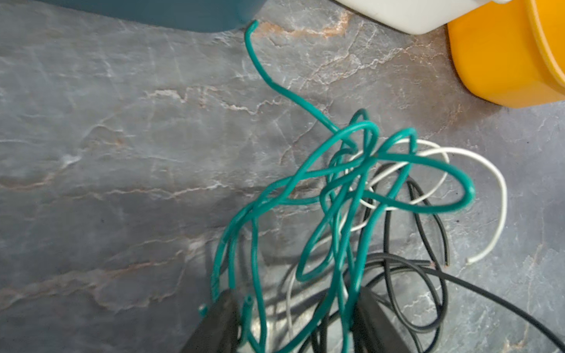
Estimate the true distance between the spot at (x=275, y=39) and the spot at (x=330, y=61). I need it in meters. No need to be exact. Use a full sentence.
The spot at (x=330, y=61) lies at a distance from the spot at (x=275, y=39) of about 0.04 m.
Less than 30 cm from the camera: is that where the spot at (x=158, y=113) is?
Yes
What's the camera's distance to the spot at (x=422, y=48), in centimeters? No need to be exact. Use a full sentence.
The spot at (x=422, y=48) lies at roughly 21 cm from the camera.
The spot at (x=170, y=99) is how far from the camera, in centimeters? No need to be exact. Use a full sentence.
The depth of the spot at (x=170, y=99) is 12 cm.
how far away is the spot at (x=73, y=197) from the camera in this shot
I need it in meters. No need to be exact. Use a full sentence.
The spot at (x=73, y=197) appears at a camera distance of 0.10 m.
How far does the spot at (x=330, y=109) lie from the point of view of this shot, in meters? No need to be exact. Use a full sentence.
The camera sees the spot at (x=330, y=109) at a depth of 0.16 m.
